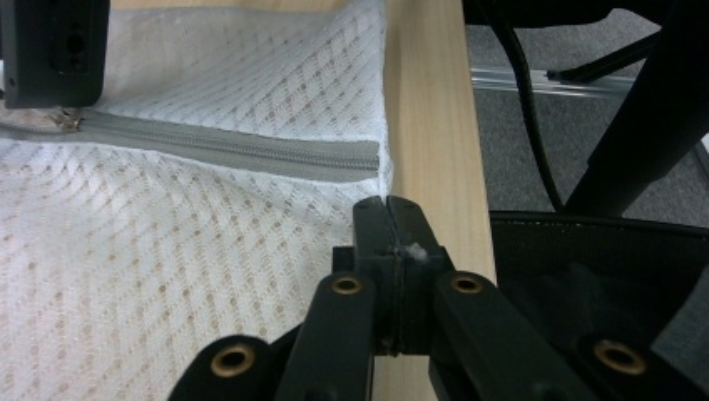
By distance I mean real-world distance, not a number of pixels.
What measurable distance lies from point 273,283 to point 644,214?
1011mm

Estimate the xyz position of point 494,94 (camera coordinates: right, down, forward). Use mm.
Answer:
(395, -302, 1026)

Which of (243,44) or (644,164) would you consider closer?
(243,44)

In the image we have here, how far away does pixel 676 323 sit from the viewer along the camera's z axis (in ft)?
0.49

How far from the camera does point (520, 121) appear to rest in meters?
0.98

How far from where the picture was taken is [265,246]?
11.2 cm

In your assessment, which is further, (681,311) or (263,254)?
(681,311)

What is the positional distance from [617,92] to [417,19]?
112.7 centimetres

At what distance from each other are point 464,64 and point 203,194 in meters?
0.13

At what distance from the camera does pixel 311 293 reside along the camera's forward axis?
101 mm

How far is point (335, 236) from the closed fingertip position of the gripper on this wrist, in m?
0.02

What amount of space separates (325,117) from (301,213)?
2.03 inches

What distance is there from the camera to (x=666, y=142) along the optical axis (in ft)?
0.82

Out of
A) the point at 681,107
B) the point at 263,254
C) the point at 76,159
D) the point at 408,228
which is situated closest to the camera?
the point at 408,228

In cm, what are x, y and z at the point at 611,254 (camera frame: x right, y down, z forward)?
(19.1, 4.0, 26.9)

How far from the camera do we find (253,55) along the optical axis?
0.566 feet

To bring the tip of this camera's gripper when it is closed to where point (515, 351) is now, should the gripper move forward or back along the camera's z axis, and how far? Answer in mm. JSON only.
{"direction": "back", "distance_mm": 61}

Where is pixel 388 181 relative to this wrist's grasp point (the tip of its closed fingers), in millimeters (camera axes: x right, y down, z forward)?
(3, -15, 24)

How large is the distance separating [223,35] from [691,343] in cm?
24.4

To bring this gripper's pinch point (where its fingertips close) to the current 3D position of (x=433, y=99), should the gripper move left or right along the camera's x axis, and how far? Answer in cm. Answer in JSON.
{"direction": "right", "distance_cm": 2.6}

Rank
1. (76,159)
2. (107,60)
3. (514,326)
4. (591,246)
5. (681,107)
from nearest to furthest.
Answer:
(514,326) < (76,159) < (107,60) < (681,107) < (591,246)

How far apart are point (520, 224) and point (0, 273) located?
0.29 meters

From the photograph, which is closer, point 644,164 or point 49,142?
point 49,142

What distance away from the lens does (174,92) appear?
16.0cm

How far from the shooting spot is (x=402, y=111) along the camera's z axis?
6.18 inches

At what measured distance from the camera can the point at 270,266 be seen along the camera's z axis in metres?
0.11

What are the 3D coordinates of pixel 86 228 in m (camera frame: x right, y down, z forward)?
(-0.097, 0.010, 0.130)
